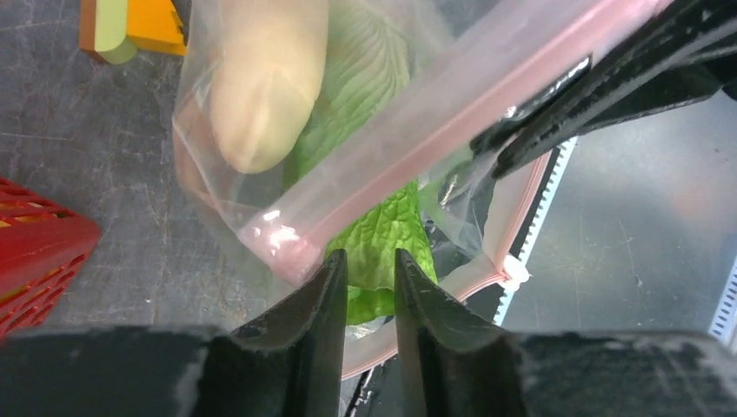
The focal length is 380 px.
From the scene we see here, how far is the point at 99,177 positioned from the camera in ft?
0.993

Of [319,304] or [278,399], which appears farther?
[319,304]

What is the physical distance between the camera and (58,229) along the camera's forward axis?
0.739ft

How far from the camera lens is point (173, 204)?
1.051 ft

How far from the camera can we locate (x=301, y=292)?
0.099 metres

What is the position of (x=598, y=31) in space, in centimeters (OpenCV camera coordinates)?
(4.1, -3.3, 6.8)

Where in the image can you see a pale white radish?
(265, 87)

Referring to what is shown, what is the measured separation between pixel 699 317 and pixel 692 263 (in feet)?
0.266

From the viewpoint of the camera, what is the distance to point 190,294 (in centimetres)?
32.9

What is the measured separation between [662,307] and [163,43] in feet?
2.126

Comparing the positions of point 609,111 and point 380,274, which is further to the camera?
point 380,274

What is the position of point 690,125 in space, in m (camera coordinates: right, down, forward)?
(0.421, -0.112, 0.495)

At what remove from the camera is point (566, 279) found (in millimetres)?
450

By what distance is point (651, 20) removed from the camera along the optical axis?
68 mm

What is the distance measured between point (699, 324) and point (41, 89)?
0.797 metres

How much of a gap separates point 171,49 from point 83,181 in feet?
0.420

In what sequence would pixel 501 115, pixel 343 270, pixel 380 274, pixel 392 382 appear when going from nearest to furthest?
pixel 501 115
pixel 343 270
pixel 380 274
pixel 392 382

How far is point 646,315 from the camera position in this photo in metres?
0.493
